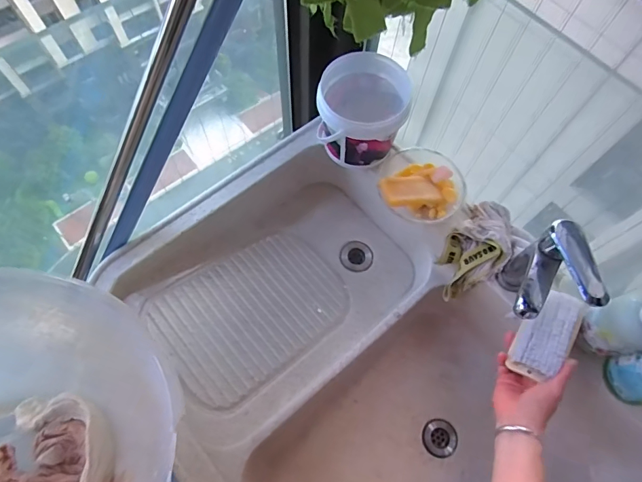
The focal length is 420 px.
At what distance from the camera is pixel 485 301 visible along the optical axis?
2.657 ft

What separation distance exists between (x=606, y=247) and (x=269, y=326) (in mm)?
611

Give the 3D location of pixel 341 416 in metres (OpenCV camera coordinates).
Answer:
(0.036, 0.319, 0.763)

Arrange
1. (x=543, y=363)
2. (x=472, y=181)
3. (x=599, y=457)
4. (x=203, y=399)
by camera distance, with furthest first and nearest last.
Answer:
(x=472, y=181), (x=599, y=457), (x=203, y=399), (x=543, y=363)

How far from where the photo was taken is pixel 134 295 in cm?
68.0

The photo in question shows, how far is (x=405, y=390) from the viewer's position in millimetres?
799

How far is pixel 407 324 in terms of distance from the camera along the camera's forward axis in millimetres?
812

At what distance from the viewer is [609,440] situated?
0.727 metres

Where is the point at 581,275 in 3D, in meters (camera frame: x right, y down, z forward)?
(0.319, 0.042, 0.514)

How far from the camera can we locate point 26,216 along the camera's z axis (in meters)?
0.775

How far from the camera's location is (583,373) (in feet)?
2.615

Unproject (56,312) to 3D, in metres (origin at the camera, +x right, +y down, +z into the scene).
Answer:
(-0.272, 0.074, 0.432)

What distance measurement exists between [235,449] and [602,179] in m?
0.723

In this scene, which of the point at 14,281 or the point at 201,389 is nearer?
the point at 14,281

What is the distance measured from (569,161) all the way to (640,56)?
0.206m

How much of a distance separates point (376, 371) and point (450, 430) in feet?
0.559

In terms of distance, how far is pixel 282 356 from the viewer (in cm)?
68.2

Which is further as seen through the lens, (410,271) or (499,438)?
(410,271)

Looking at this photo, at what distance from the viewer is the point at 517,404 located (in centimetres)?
55.3

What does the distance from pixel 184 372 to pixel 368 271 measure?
0.369 m

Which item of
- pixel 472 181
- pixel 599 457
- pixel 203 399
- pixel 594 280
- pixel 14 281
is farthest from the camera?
pixel 472 181

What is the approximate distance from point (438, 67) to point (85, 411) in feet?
2.801
